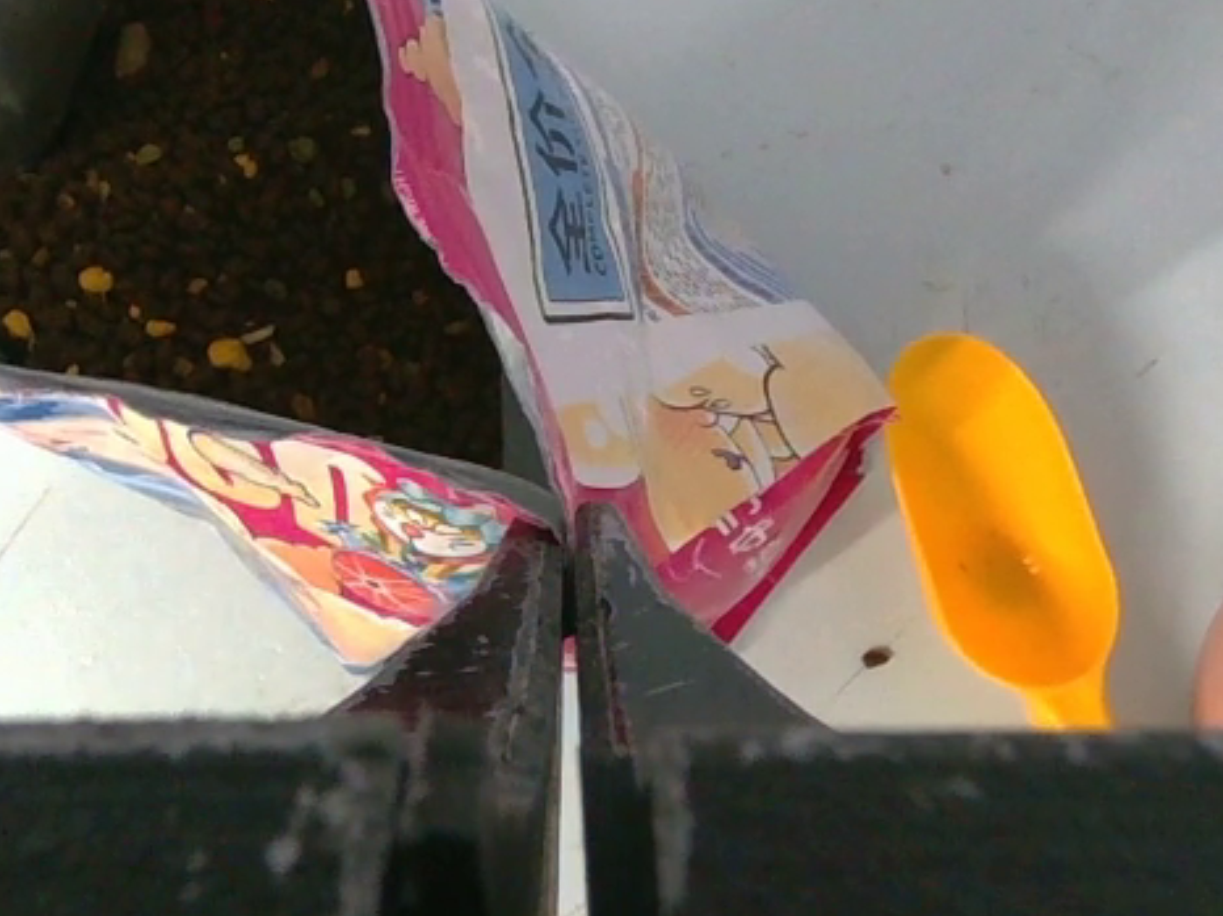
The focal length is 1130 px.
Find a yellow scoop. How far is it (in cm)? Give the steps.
Location: (1024, 591)
Endpoints: (922, 566), (1087, 506)
Span in pixels = √((1087 − 922)² + (566 − 506)²) = 176 px
Real span ≈ 5.8 cm
Depth = focal length × real span ÷ span in pixels = 1130 × 5.8 ÷ 176 = 37.2 cm
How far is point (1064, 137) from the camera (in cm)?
43.5
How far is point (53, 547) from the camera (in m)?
0.482
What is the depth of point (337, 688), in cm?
45.0
